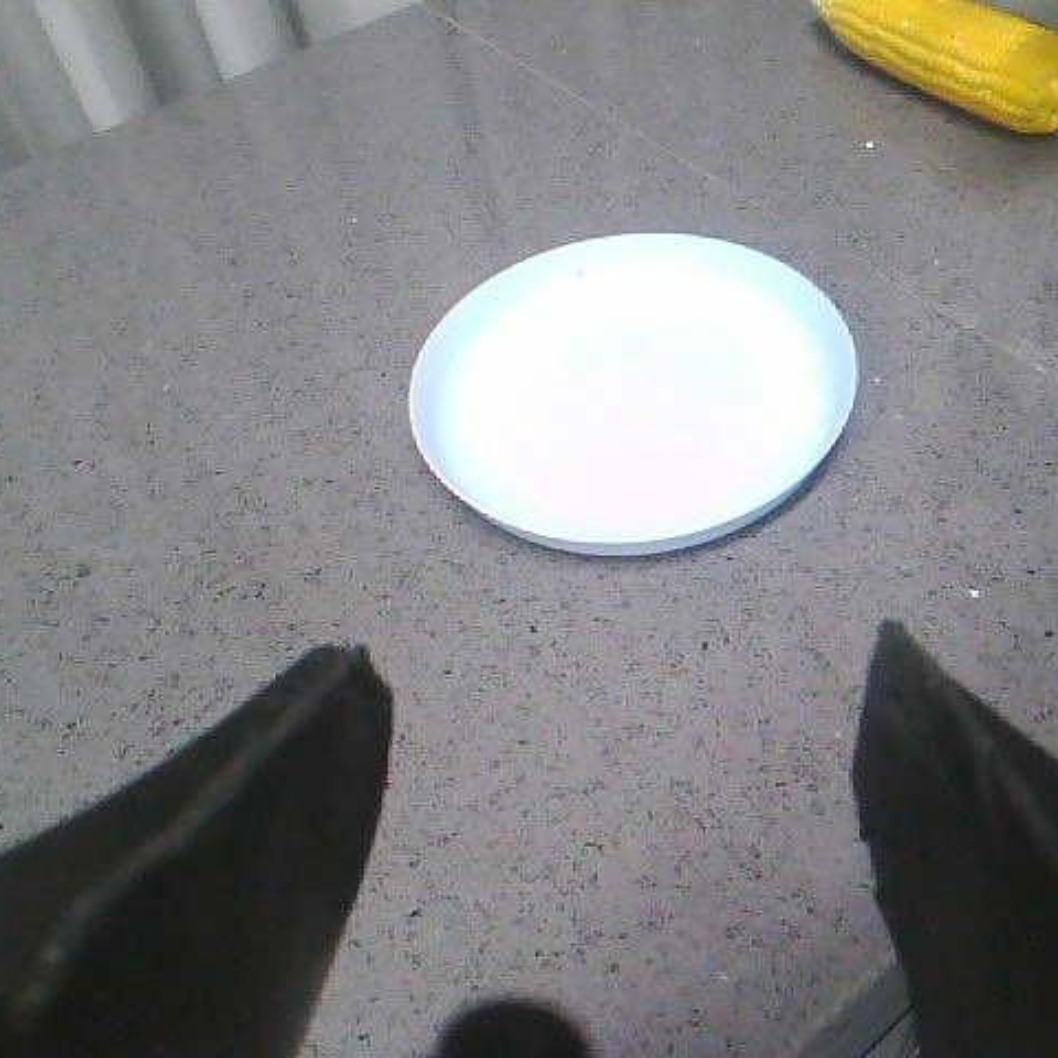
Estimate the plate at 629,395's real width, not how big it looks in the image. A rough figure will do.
18 centimetres

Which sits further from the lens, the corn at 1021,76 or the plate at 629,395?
the corn

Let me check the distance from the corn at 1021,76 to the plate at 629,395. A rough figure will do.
27 centimetres

